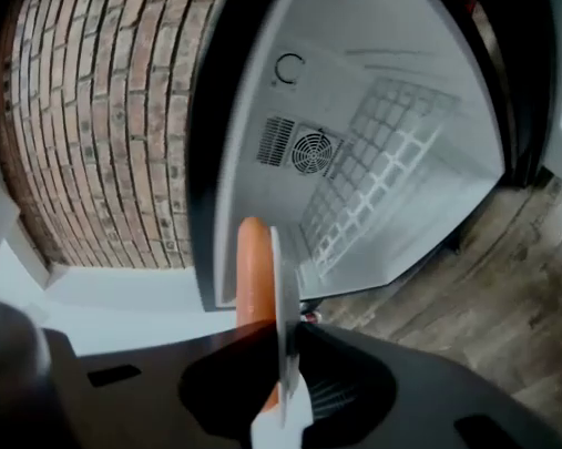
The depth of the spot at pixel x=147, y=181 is 438 mm.
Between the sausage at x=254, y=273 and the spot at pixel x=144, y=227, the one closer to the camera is the sausage at x=254, y=273.
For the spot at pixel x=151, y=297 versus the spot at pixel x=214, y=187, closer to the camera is the spot at pixel x=214, y=187.
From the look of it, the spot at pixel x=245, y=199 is 357 mm from the camera.
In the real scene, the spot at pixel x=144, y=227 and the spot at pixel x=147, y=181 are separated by 184 mm, point to point.
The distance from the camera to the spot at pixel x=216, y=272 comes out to 161 mm.
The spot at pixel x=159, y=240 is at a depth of 565 mm.
